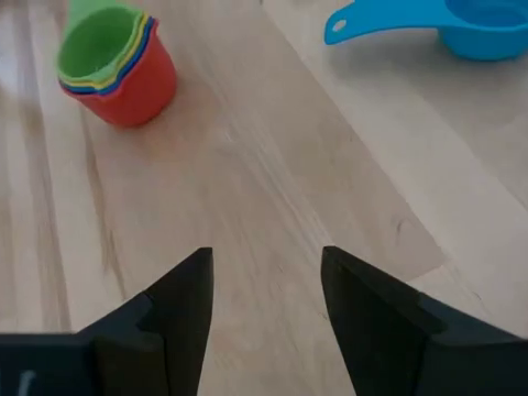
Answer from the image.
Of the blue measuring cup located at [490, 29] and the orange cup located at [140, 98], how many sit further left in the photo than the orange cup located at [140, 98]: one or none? none
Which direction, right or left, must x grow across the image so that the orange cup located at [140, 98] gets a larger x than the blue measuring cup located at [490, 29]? left
